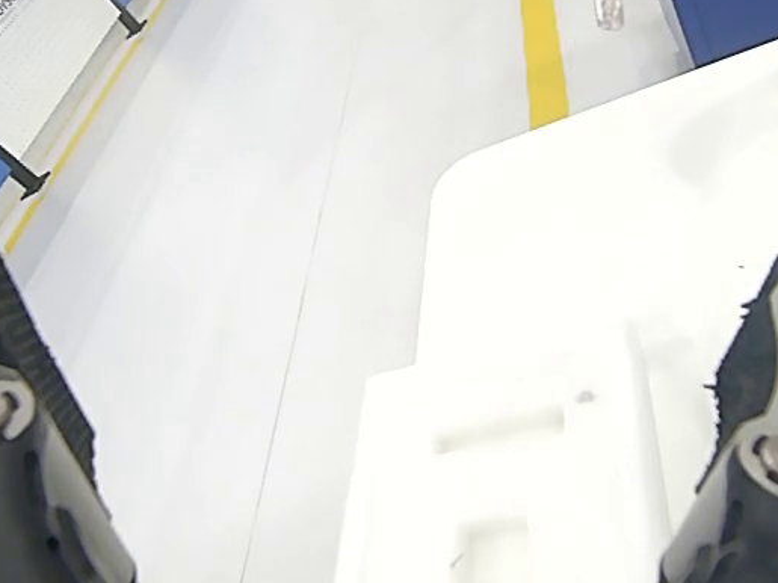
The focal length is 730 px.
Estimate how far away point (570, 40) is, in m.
1.878
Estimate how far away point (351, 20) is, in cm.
277.0
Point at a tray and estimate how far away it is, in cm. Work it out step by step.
Position in the image: (399, 499)
Edge pixels: (341, 540), (661, 486)
Size in the image = sqrt((661 - 341)^2 + (540 - 486)^2) = 325 px
Actual size: about 20.5 cm
Distance = focal length * actual size / size in the image = 730 * 20.5 / 325 = 46.0 cm
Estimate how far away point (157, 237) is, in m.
2.390
